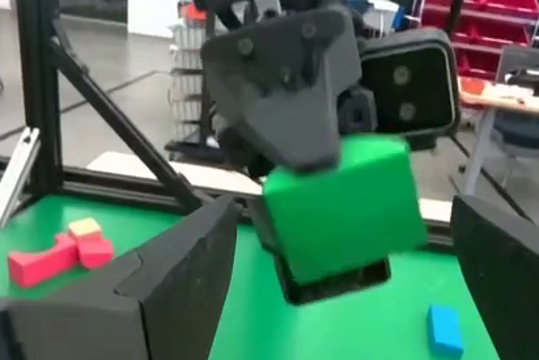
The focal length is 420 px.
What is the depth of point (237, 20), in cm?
17.7
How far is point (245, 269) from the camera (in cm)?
52.3
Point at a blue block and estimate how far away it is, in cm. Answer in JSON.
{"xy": [444, 320], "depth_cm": 46.2}
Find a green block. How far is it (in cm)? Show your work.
Pixel: (344, 210)
Edges: (273, 229), (413, 182)
Apparent size = √((413 - 273)² + (229 - 182)²) = 148 px
Actual size ≈ 3.7 cm
Distance from the camera = focal length × actual size / apparent size = 420 × 3.7 / 148 = 10.5 cm
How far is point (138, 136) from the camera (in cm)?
57.9
